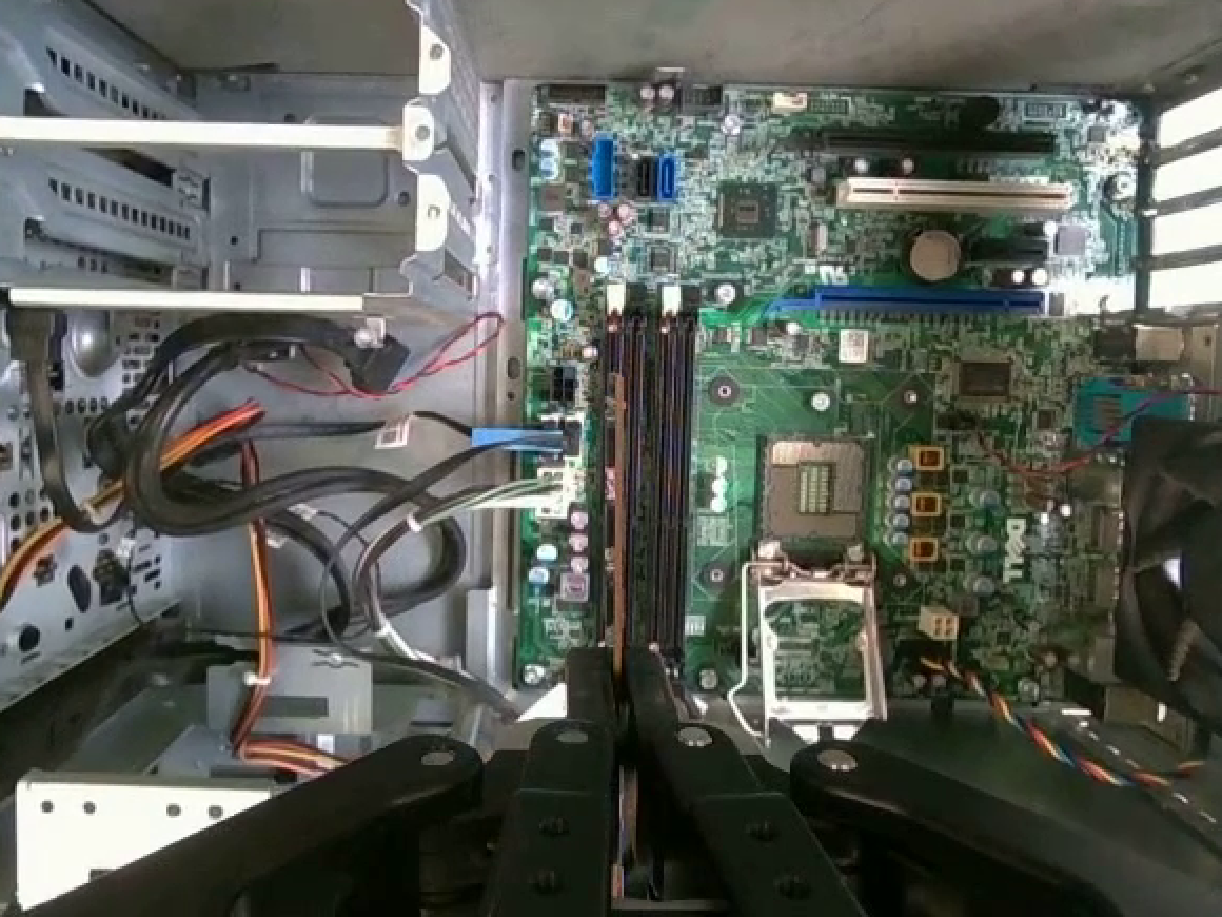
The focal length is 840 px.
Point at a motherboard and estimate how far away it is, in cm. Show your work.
Location: (833, 336)
Endpoints: (527, 385), (1186, 400)
Size in the image = sqrt((1186 - 527)**2 + (400 - 385)**2) = 659 px
Actual size ~ 24.6 cm
Distance from the camera = focal length * actual size / size in the image = 840 * 24.6 / 659 = 31.4 cm
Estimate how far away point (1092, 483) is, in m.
0.332
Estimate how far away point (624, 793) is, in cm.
12.6
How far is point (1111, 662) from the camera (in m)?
0.306
